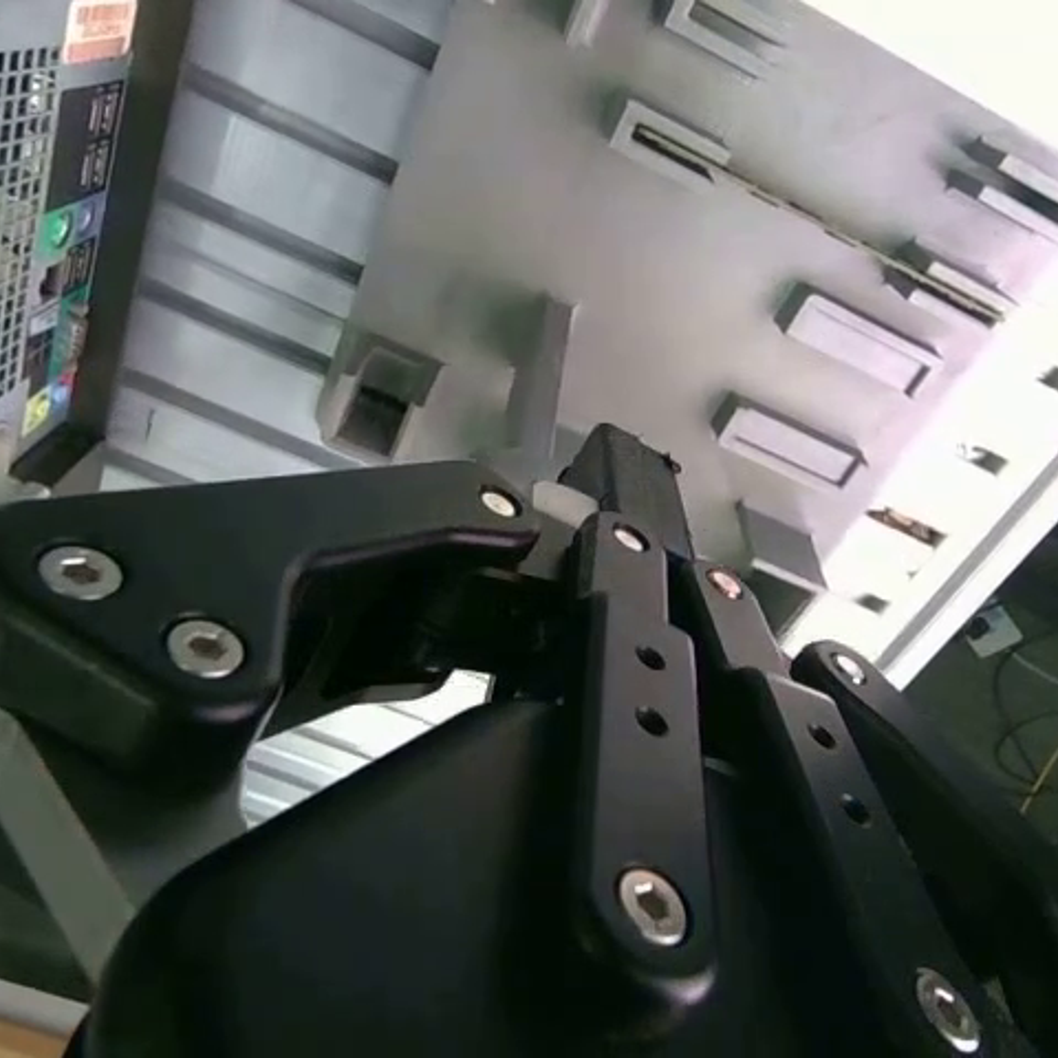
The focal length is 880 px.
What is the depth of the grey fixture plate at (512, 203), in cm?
31.5
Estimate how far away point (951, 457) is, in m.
0.35
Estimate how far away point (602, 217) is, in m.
0.30
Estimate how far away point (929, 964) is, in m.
0.07
